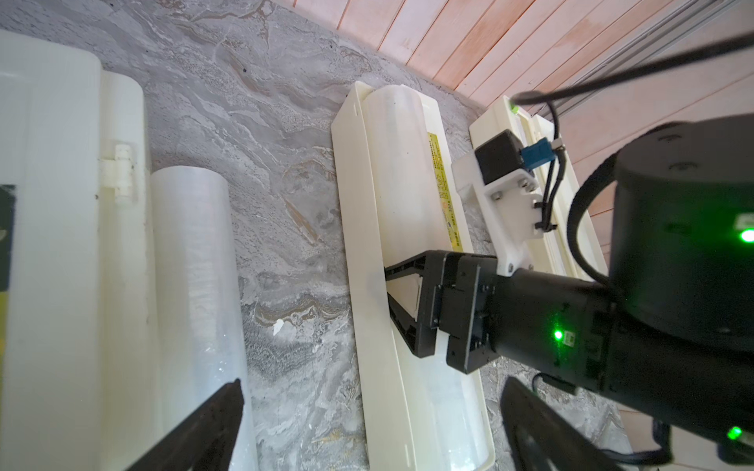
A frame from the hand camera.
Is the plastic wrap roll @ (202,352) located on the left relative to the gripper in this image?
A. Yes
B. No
A
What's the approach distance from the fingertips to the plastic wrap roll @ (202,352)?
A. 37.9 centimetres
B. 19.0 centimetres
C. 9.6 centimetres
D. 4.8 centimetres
D
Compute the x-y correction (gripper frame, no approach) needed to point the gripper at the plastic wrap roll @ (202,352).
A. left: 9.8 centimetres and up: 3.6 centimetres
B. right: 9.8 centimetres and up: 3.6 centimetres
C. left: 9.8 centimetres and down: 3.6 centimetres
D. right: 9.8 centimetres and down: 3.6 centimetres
C
